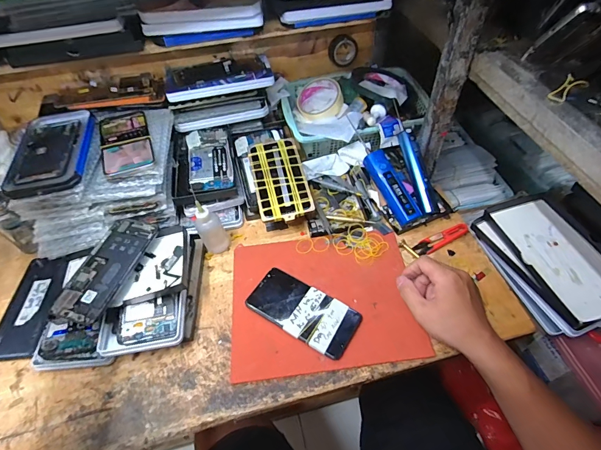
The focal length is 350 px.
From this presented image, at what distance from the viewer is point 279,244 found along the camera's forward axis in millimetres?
555

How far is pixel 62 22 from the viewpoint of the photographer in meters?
0.499

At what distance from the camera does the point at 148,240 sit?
1.638 ft

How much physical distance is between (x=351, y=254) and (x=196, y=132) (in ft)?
1.180

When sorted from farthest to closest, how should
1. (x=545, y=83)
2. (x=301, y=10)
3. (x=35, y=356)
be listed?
(x=301, y=10)
(x=35, y=356)
(x=545, y=83)

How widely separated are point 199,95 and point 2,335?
45.0cm

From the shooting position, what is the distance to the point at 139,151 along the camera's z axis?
516mm

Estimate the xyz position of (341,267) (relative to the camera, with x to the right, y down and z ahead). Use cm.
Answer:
(6.1, 6.4, 51.8)

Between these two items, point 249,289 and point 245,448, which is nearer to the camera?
point 249,289

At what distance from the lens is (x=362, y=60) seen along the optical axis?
69.5 centimetres

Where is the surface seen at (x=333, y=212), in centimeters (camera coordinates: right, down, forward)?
(5.7, -2.1, 58.0)

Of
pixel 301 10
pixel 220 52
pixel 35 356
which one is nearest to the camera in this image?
pixel 35 356

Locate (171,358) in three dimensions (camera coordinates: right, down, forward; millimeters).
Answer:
(-167, 173, 454)

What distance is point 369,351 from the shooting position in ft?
1.432

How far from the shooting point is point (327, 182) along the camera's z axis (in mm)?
623

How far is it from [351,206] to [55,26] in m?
0.505

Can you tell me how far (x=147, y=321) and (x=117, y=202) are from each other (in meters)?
0.184

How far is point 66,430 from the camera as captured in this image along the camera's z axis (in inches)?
16.12

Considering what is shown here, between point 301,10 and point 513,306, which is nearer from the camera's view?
point 513,306

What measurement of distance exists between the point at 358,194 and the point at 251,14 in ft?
1.036

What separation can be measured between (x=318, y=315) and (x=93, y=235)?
13.57 inches

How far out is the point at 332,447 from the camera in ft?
3.105

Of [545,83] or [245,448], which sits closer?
[545,83]
